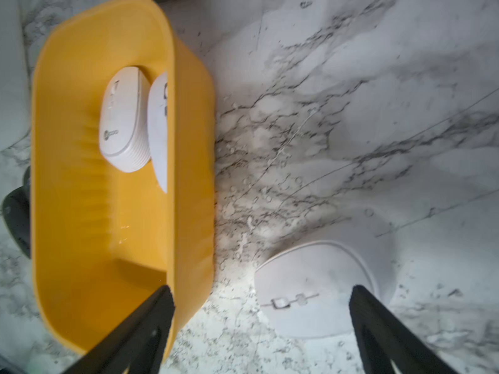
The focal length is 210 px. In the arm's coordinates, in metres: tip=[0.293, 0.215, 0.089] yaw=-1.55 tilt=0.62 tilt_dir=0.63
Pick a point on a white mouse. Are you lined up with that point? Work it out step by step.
White mouse: pixel (122, 133)
Going straight down, the gripper lands at: (291, 267)
Offset right in the image: about -0.159 m
Offset up in the image: about 0.095 m
Image right, in the arm's axes = (cos(yaw), sin(yaw)) = (cos(-1.55), sin(-1.55)) = (0.021, -1.000)
Image up, in the arm's axes = (-sin(yaw), cos(yaw)) = (1.000, 0.021)
Move = offset right * image right + offset up * image up = -0.159 * (0.021, -1.000) + 0.095 * (1.000, 0.021) = (0.092, 0.161) m
Target = tip + move = (0.293, 0.215) + (0.092, 0.161) = (0.385, 0.376) m
Distance to move = sqrt(0.092^2 + 0.161^2) = 0.185 m
Lined up (within 0.02 m)? 0.185 >= 0.02, so no
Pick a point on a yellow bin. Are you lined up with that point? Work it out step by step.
Yellow bin: pixel (122, 238)
Going straight down, the gripper lands at: (291, 267)
Offset right in the image: about -0.204 m
Offset up in the image: about -0.005 m (measured in the arm's xy plane; from this camera angle, the point appears above the landing spot)
Image right, in the arm's axes = (cos(yaw), sin(yaw)) = (cos(-1.55), sin(-1.55)) = (0.021, -1.000)
Image up, in the arm's axes = (-sin(yaw), cos(yaw)) = (1.000, 0.021)
Move = offset right * image right + offset up * image up = -0.204 * (0.021, -1.000) + (-0.005) * (1.000, 0.021) = (-0.009, 0.204) m
Target = tip + move = (0.293, 0.215) + (-0.009, 0.204) = (0.284, 0.419) m
Distance to move = sqrt((-0.009)^2 + 0.204^2) = 0.204 m
Lined up (within 0.02 m)? 0.204 >= 0.02, so no
